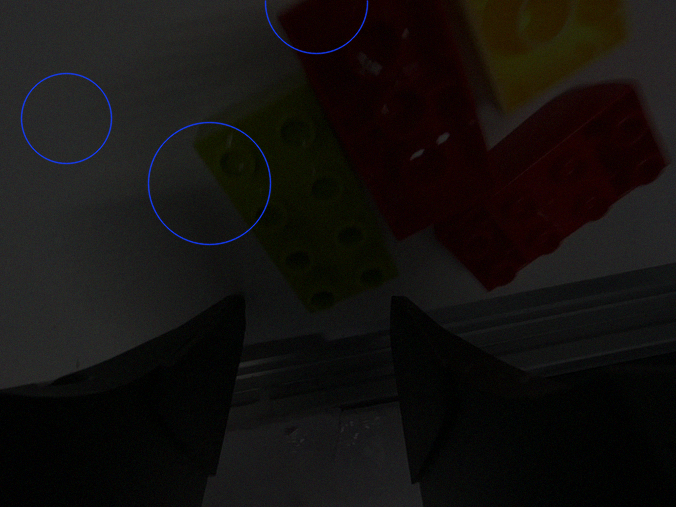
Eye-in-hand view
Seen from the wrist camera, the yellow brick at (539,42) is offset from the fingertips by two inches right.
